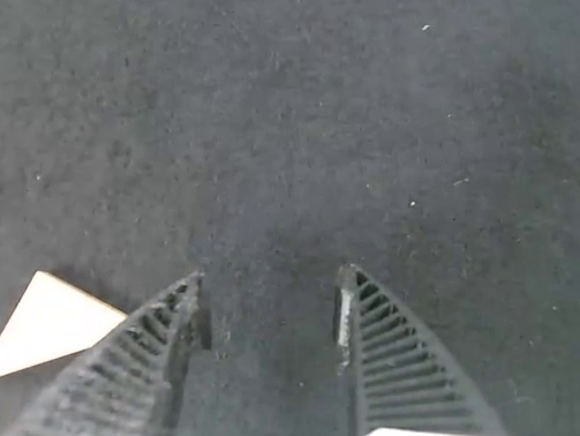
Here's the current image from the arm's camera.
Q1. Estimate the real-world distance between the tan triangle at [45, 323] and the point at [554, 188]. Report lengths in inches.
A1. About 6.5 inches

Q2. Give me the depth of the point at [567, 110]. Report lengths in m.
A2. About 0.187 metres

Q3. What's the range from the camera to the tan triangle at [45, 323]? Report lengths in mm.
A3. About 145 millimetres

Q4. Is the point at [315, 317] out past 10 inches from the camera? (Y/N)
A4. N

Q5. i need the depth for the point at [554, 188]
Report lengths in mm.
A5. About 182 millimetres

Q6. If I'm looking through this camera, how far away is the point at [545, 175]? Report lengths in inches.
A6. About 7.2 inches

